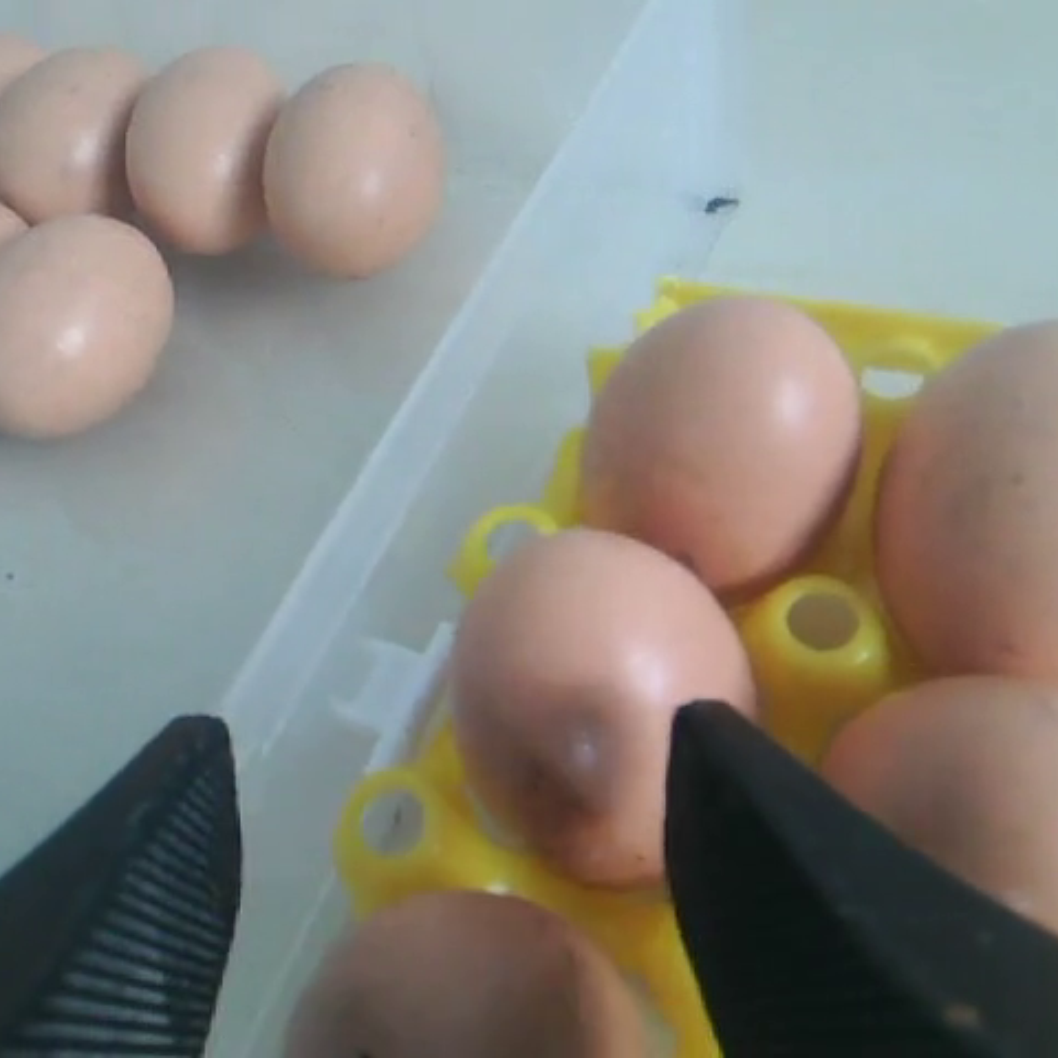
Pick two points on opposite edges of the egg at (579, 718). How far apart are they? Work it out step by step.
Actual size ~ 4.3 cm
Endpoints: (512, 839), (668, 560)
Size in the image = sqrt((668 - 512)**2 + (839 - 560)**2) = 320 px
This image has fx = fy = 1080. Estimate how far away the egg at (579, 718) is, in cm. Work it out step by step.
Depth = focal length * actual size / size in the image = 1080 * 4.3 / 320 = 14.5 cm
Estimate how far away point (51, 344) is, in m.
0.23
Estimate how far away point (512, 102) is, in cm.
32.2
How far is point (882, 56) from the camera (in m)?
0.30
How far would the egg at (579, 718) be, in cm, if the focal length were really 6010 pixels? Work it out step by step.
Depth = focal length * actual size / size in the image = 6010 * 4.3 / 320 = 80.8 cm
